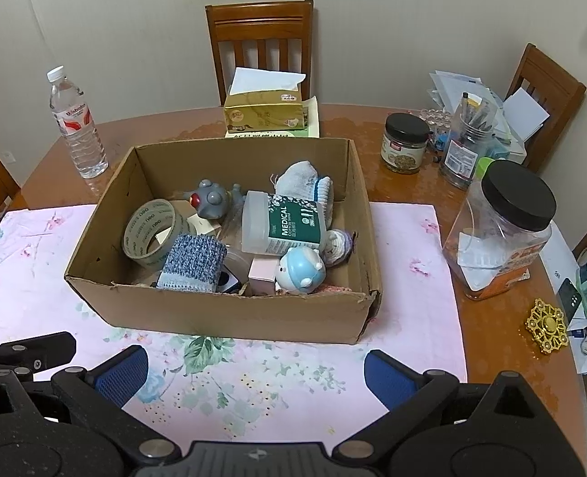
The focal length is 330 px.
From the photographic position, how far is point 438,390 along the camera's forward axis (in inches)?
3.08

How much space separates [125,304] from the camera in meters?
0.290

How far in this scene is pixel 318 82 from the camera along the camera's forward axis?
1271 mm

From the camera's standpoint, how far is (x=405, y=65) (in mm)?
1179

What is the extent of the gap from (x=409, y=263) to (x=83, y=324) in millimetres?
413

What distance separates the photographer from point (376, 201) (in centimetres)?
48.0

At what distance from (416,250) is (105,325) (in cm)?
39.9

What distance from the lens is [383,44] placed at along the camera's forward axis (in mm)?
1119

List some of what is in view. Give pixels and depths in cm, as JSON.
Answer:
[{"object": "blue knitted cloth", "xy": [192, 262], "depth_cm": 30.0}, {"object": "pale blue figurine", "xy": [301, 271], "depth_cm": 31.4}, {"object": "grey toy", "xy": [212, 202], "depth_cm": 39.3}, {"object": "cotton-swab tub", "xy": [280, 229], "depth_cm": 33.3}, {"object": "cardboard box", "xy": [233, 315], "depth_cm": 28.7}]

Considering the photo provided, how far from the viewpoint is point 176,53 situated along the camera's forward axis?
1144 millimetres

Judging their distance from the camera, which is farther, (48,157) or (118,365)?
(48,157)

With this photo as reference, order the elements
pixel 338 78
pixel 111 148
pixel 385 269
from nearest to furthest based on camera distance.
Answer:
pixel 385 269 → pixel 111 148 → pixel 338 78

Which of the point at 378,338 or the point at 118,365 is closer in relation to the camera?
the point at 118,365

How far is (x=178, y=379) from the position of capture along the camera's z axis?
12.20 inches

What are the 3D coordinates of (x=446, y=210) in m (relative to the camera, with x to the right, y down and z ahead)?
(0.231, -0.046, 0.472)

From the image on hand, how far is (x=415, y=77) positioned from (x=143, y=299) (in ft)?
4.420

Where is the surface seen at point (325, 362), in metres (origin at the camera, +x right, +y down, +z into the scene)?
(0.034, 0.124, 0.323)

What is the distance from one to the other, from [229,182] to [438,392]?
411 mm
